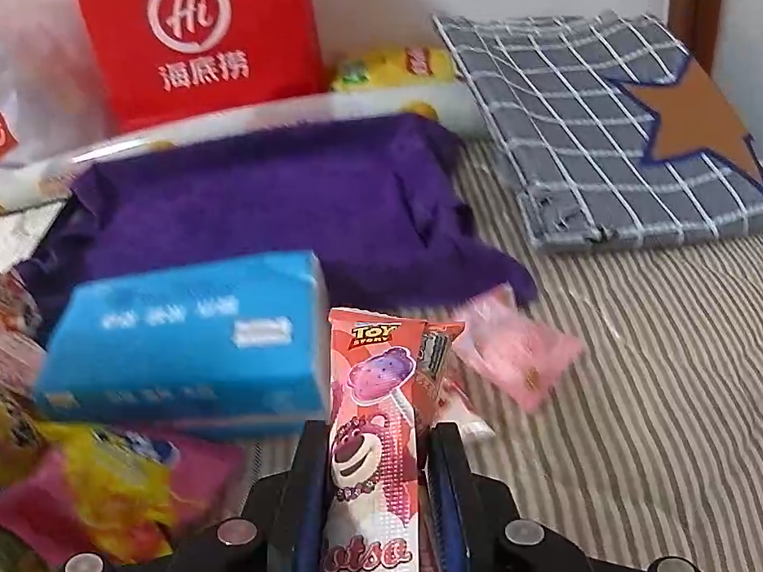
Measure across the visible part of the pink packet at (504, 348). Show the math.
Physical size ~ 4.0 cm
Endpoints: (483, 376), (528, 318)
Size in the image = sqrt((528 - 483)**2 + (376 - 318)**2) = 73 px
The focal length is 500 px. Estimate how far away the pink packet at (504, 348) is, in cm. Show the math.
Depth = focal length * physical size / size in the image = 500 * 4.0 / 73 = 27.4 cm
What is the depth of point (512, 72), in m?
0.417
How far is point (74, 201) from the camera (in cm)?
40.3
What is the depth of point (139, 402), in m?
0.219
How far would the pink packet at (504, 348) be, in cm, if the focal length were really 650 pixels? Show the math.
Depth = focal length * physical size / size in the image = 650 * 4.0 / 73 = 35.6 cm
